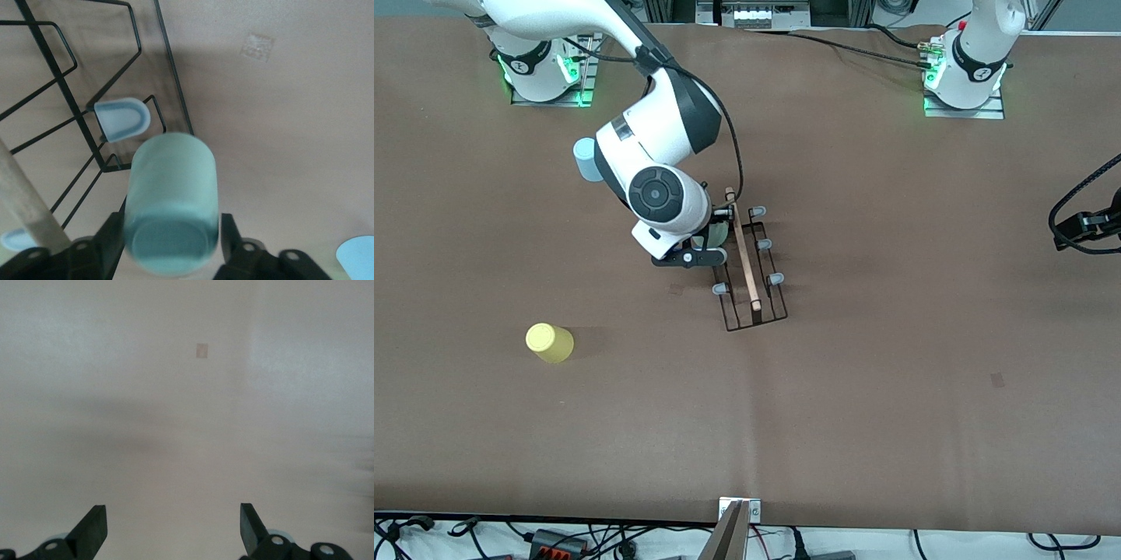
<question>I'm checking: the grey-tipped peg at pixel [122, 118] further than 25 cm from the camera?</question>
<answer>Nope</answer>
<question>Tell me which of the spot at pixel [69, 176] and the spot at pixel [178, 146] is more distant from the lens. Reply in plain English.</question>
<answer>The spot at pixel [69, 176], by depth.</answer>
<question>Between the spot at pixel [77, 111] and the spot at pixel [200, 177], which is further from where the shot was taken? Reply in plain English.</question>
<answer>The spot at pixel [77, 111] is more distant.</answer>
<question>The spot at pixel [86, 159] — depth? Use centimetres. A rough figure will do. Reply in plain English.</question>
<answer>The camera is 30 cm from the spot at pixel [86, 159].</answer>
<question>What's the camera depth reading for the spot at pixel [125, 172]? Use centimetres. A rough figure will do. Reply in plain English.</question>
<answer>Maybe 31 cm.</answer>
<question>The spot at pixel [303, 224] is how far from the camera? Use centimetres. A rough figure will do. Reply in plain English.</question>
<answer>Depth: 34 cm.</answer>
